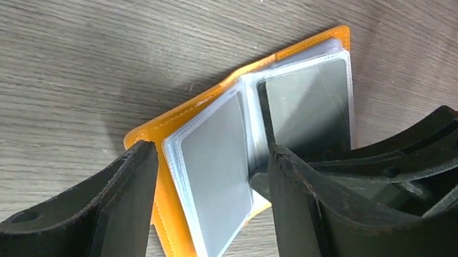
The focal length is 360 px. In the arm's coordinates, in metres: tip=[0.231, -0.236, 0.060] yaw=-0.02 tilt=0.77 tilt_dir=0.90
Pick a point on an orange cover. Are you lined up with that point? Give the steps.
Orange cover: pixel (169, 219)
Going straight down, the gripper lands at: (190, 139)
Error right in the image: about -0.005 m
Error up in the image: about -0.050 m
Image right, in the arm's axes = (cos(yaw), sin(yaw)) = (cos(-0.02), sin(-0.02)) = (1.000, -0.020)
Image up, in the arm's axes = (-sin(yaw), cos(yaw)) = (0.020, 1.000)
Move = error right * image right + error up * image up = -0.005 * (1.000, -0.020) + (-0.050) * (0.020, 1.000) = (-0.006, -0.050) m
Goal = tip + move = (0.231, -0.236) + (-0.006, -0.050) = (0.225, -0.286) m
Length of the move = sqrt((-0.006)^2 + (-0.050)^2) = 0.050 m
Lined up (within 0.02 m)? 0.050 >= 0.02, so no
